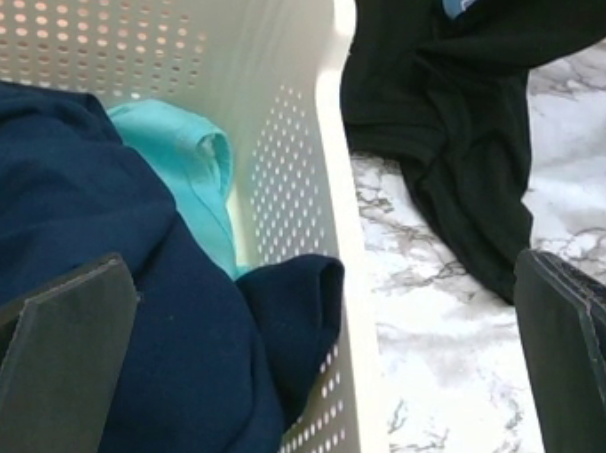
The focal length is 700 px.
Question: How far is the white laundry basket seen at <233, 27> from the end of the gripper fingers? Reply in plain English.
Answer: approx 0.253 m

